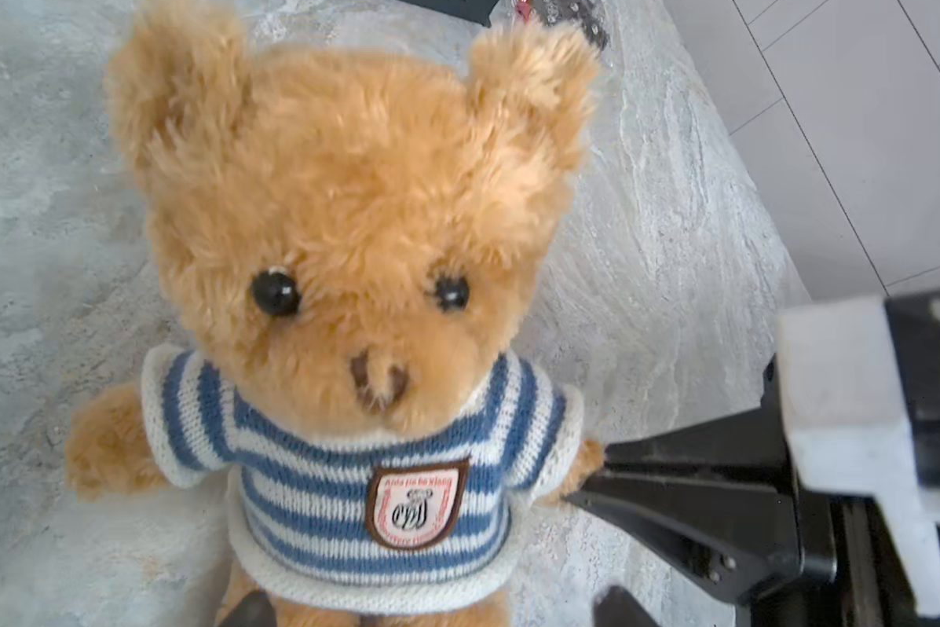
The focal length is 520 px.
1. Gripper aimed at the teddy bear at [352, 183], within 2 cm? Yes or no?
No.
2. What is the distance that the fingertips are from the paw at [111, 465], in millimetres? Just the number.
146
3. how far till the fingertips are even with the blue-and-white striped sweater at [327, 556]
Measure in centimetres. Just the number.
6.6
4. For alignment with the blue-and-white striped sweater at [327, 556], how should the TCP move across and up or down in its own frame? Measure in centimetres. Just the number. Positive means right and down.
-3.5, 6.3
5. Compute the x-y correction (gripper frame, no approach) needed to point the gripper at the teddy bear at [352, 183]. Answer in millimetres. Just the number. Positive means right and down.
-19, -55
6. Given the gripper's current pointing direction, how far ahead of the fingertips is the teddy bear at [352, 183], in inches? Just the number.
2.9
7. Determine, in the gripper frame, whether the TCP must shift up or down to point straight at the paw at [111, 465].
down
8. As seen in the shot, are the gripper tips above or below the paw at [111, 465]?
Below.
